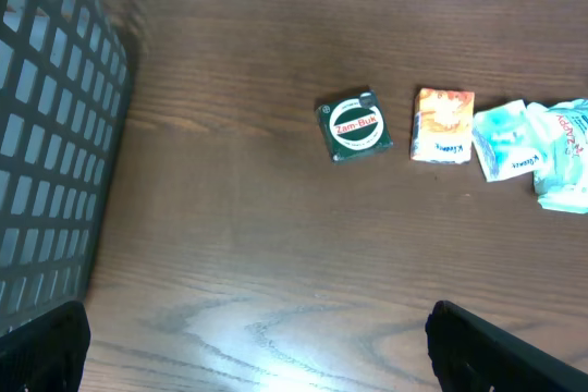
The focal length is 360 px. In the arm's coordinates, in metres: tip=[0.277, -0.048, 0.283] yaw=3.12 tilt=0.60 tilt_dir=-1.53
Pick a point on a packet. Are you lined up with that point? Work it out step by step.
Packet: pixel (567, 180)
Going straight down, the gripper lands at: (264, 267)
Gap right in the picture ≈ 0.295 m
Gap up in the picture ≈ 0.087 m
Picture right, in the arm's axes = (cos(yaw), sin(yaw)) = (cos(3.12), sin(3.12)) = (-1.000, 0.022)
Picture up, in the arm's axes = (-sin(yaw), cos(yaw)) = (-0.022, -1.000)
Move = gap right × picture right + gap up × picture up = 0.295 × (-1.000, 0.022) + 0.087 × (-0.022, -1.000) = (-0.297, -0.081) m
Target = tip + move = (0.277, -0.048) + (-0.297, -0.081) = (-0.020, -0.129) m
Length of the move = √((-0.297)² + (-0.081)²) = 0.308 m
Lined up (within 0.02 m)? 0.308 ≥ 0.02, so no
